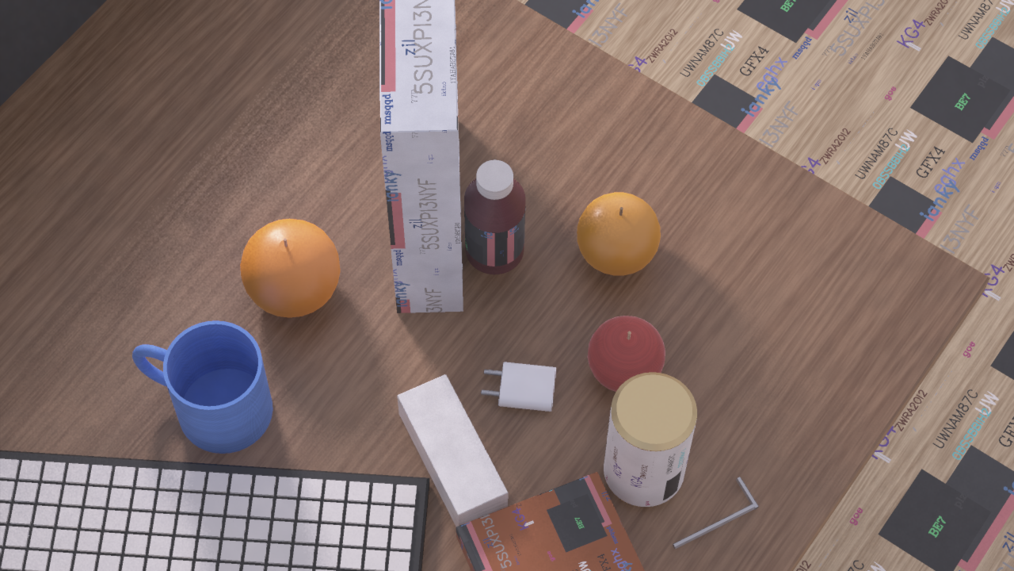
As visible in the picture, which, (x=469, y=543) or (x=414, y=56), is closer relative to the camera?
(x=414, y=56)

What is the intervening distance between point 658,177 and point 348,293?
294 millimetres

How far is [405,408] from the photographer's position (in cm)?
158.8

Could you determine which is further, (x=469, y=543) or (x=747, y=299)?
(x=747, y=299)

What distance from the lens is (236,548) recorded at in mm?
1552

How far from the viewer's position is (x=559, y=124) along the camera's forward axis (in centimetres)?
176.3

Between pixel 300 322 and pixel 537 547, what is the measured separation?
0.291 meters

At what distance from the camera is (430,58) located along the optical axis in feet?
4.762

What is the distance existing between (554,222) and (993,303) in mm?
1138

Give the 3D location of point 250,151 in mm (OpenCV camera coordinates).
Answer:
(-228, -119, 1747)

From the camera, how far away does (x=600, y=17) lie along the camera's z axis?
2.887 metres

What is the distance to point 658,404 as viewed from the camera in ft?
4.915

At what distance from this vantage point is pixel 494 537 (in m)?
1.552

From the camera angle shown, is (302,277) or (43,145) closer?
(302,277)

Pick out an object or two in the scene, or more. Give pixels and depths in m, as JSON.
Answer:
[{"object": "keyboard", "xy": [203, 516], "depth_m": 1.565}, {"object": "box", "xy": [421, 152], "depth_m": 1.446}]

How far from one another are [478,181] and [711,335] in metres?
0.245

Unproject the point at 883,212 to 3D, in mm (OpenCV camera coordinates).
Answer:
(525, -102, 2733)

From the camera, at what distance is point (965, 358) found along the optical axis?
2626mm
